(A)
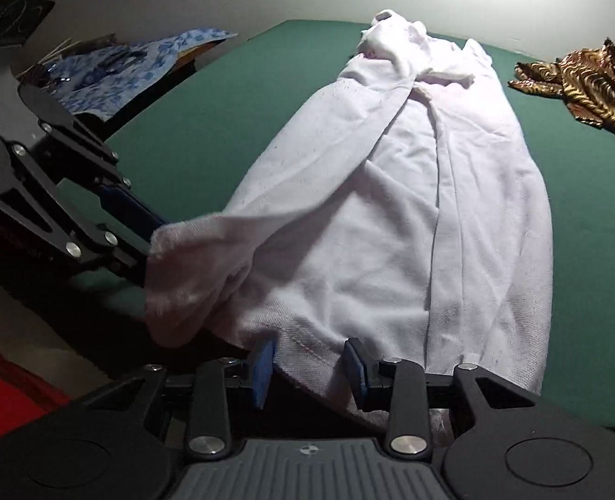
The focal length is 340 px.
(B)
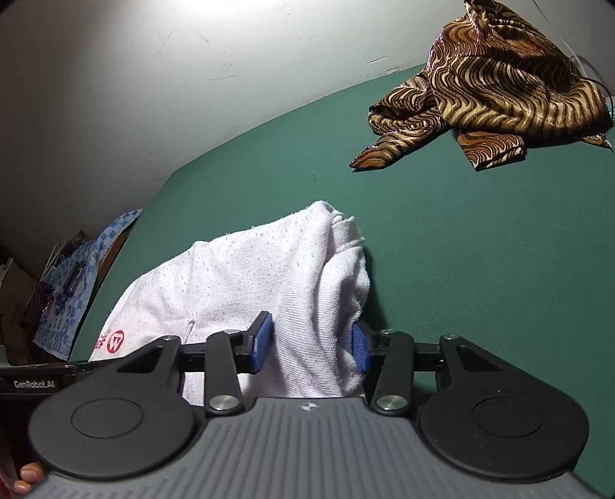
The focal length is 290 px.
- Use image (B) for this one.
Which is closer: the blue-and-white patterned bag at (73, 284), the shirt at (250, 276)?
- The shirt.
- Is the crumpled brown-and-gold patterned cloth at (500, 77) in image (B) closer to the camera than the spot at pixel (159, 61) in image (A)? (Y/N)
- Y.
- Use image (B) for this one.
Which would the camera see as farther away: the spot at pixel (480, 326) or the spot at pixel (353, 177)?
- The spot at pixel (353, 177).
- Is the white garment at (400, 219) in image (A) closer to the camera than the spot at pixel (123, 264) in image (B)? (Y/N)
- Y.
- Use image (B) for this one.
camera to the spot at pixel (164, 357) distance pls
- 7.4 cm.
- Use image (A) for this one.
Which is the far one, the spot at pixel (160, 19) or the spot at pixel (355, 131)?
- The spot at pixel (160, 19).
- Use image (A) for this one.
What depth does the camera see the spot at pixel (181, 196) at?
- 27.0 cm.
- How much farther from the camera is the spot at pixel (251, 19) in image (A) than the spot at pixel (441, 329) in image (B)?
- 62.6 cm.
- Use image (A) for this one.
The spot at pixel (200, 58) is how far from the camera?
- 88.0 cm.
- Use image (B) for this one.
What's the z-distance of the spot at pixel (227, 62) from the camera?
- 46.5 cm.
